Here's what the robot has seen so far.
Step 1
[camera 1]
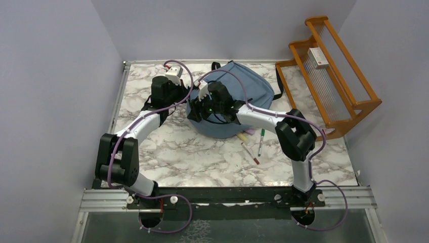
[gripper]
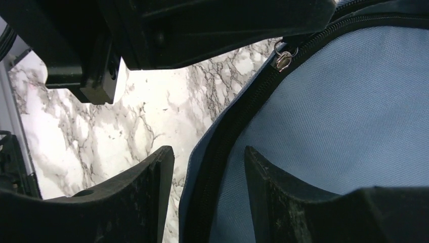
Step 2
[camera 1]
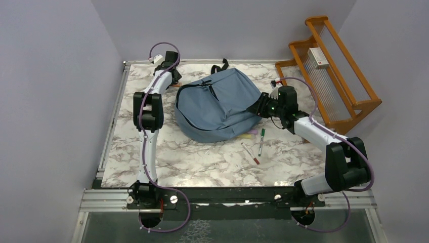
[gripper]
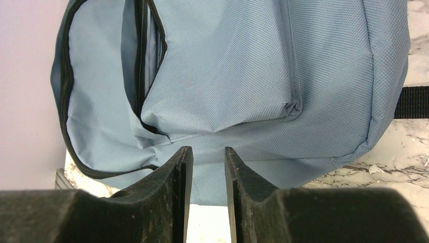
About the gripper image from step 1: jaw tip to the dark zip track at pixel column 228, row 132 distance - 1.9 cm.
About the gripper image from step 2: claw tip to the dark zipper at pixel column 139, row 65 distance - 15.4 cm.
